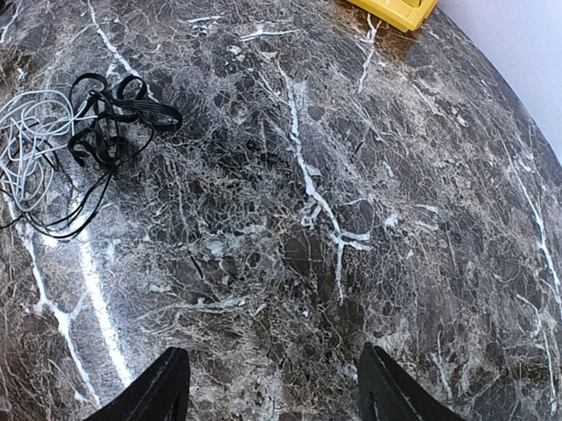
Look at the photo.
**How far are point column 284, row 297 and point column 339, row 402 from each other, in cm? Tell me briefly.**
About 8.7 cm apart.

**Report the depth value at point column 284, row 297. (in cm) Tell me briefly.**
It's roughly 20.2 cm from the lens.

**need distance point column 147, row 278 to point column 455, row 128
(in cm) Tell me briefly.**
That's roughly 32.3 cm.

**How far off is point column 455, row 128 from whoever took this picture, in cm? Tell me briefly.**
About 27.3 cm from the camera.

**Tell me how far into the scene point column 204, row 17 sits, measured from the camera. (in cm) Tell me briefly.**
Close to 29.4 cm.

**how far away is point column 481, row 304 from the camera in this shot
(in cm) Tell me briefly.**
About 21.1 cm from the camera.

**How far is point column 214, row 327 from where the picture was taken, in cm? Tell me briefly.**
It's 19.0 cm away.

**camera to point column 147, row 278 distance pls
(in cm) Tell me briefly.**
Looks like 19.6 cm.

